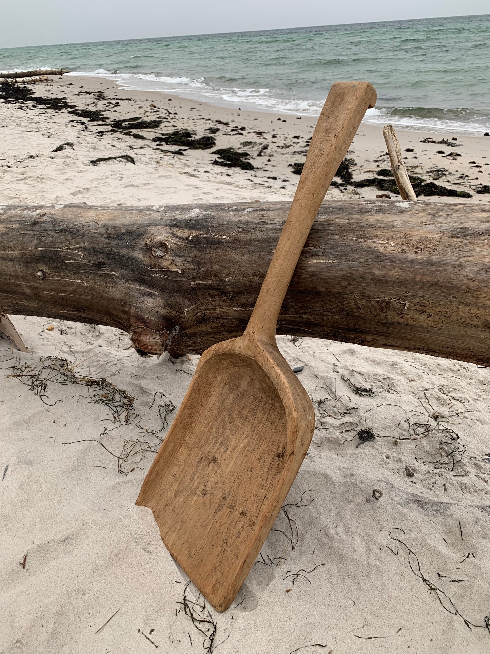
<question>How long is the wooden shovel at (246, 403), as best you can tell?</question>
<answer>94.3 centimetres</answer>
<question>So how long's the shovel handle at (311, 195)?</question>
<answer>49.3 centimetres</answer>
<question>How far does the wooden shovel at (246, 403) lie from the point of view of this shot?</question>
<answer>102.9 centimetres</answer>
